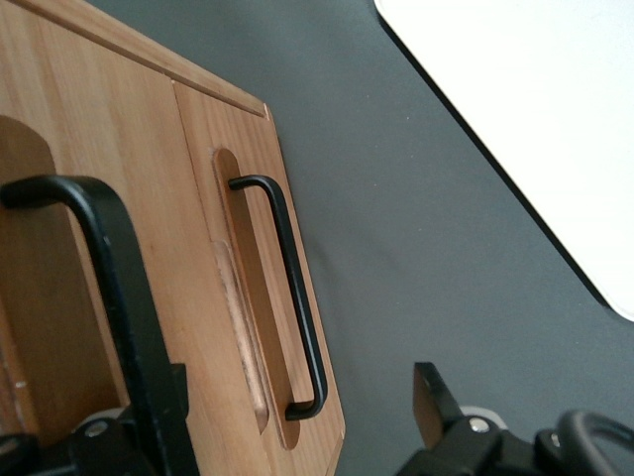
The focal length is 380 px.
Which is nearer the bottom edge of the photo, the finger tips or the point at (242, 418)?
The point at (242, 418).
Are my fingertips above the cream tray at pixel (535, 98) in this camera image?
No.
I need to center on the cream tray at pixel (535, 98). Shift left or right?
Right.
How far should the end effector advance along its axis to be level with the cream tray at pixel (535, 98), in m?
0.182 m.
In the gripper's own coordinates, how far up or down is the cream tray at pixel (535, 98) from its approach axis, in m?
Up by 0.148 m.
